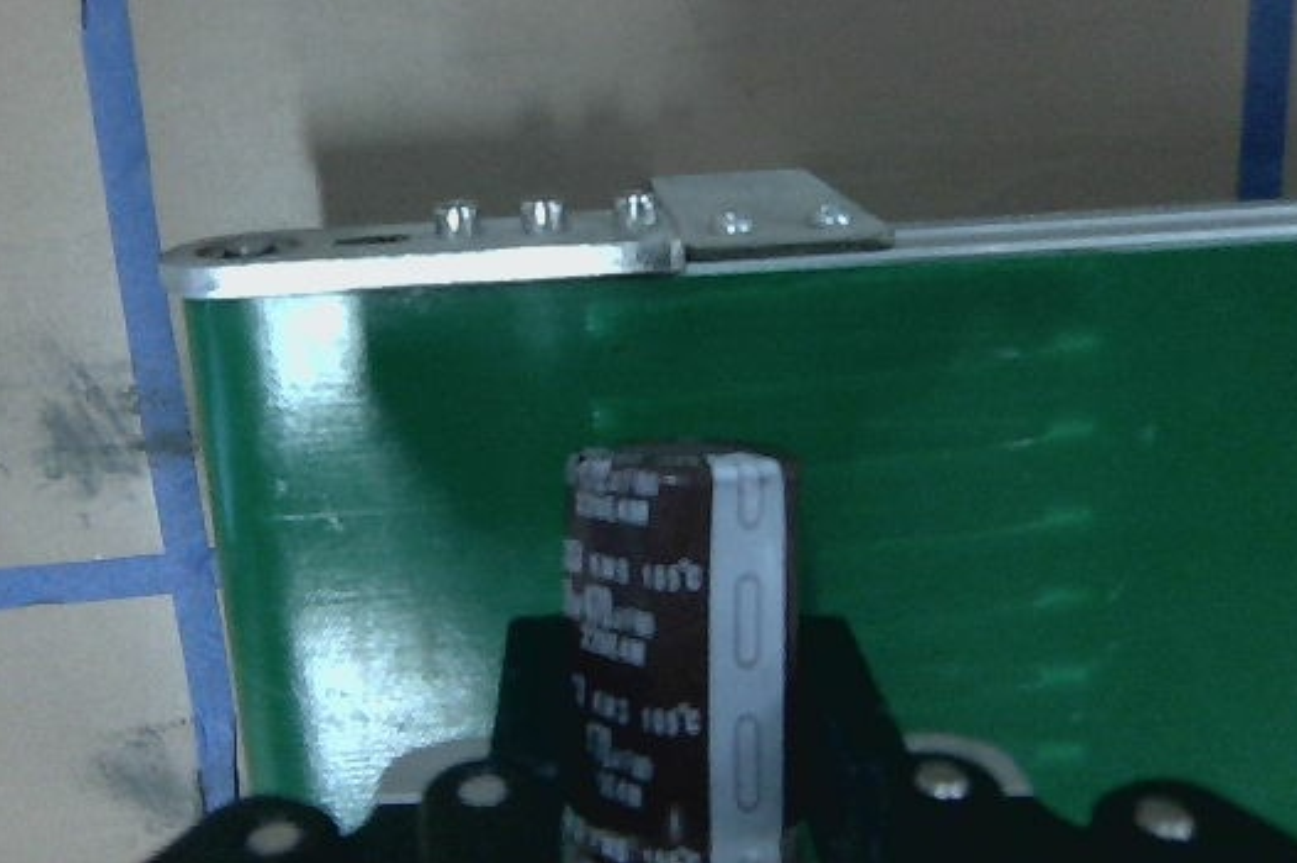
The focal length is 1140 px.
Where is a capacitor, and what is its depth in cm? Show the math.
Position in the image: (681, 563)
Edges: (570, 654), (792, 654)
Span in the image = 792 - 570 = 222 px
True span: about 2.7 cm
Depth = focal length * true span / span in the image = 1140 * 2.7 / 222 = 13.9 cm
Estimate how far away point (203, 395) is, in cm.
18.6
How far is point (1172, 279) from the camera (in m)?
0.186
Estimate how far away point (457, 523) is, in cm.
19.2
